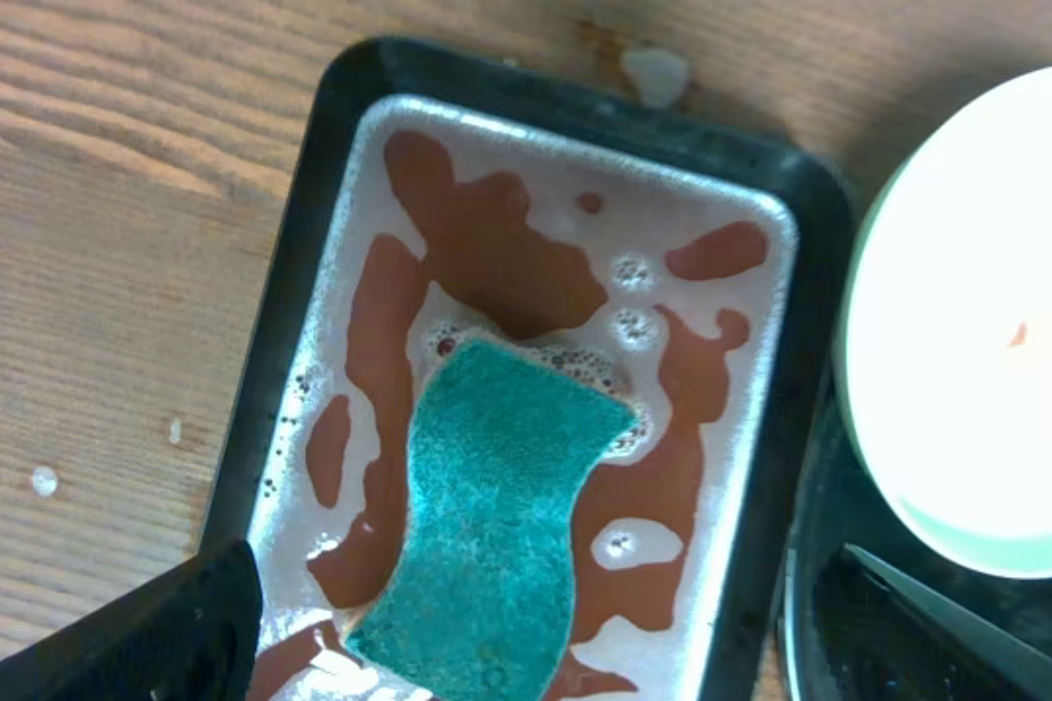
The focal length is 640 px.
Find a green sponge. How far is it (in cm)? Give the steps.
Location: (516, 429)
Edge pixels: (410, 502), (571, 552)
Size in pixels = sqrt((571 - 410)^2 + (552 - 502)^2) = 169 px
True size: about 5.9 cm
Depth = focal length * true size / size in pixels = 640 * 5.9 / 169 = 22.3 cm
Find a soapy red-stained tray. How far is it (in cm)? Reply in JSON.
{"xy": [520, 208], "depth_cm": 24.4}
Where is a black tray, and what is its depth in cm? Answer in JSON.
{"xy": [388, 67], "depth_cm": 23.0}
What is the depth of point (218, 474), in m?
0.21
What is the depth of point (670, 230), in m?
0.25
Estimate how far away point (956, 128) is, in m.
0.21
